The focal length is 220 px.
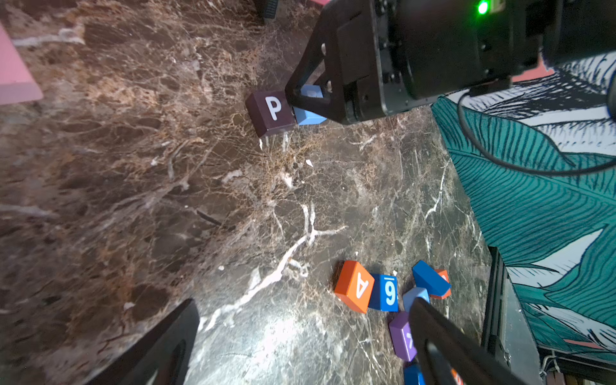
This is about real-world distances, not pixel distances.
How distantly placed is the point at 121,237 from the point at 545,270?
722mm

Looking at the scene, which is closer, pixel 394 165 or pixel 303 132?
pixel 303 132

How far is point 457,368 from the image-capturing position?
0.069 m

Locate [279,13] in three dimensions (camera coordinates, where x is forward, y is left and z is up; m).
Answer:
(0.213, 0.023, 0.161)

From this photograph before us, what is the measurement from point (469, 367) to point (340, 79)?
0.124m

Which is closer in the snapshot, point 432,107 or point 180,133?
point 180,133

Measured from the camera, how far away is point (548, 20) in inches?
3.24

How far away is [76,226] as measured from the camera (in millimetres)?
100

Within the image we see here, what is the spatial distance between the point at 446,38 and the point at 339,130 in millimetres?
140

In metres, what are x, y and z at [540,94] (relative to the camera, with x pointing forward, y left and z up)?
(0.360, -0.398, 0.144)

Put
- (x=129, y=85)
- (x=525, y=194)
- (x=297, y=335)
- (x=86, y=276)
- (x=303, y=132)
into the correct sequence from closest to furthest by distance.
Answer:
(x=86, y=276) < (x=129, y=85) < (x=297, y=335) < (x=303, y=132) < (x=525, y=194)

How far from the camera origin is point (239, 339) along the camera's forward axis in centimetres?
13.3

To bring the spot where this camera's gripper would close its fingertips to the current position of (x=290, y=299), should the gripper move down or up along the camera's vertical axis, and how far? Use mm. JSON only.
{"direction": "down", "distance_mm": 27}

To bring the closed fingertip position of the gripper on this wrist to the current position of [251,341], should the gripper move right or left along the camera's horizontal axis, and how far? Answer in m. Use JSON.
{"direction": "left", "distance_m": 0.033}

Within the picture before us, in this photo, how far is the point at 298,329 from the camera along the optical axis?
6.25 inches

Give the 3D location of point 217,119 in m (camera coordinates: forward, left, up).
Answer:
(0.153, 0.060, 0.045)

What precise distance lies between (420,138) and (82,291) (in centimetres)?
42.0

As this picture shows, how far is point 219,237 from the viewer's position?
138 millimetres

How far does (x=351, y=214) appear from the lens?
0.720 feet

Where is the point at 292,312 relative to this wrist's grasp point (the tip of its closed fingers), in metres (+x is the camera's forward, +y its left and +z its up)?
(0.063, 0.008, -0.036)

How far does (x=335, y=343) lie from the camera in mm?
177

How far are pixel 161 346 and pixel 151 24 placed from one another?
0.169 metres

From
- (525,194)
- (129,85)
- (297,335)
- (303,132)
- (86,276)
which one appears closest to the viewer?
(86,276)

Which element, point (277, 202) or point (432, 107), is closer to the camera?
point (277, 202)

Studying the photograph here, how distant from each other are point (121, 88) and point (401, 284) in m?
0.295

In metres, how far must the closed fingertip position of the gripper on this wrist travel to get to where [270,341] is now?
0.071

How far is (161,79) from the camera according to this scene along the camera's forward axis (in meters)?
0.136
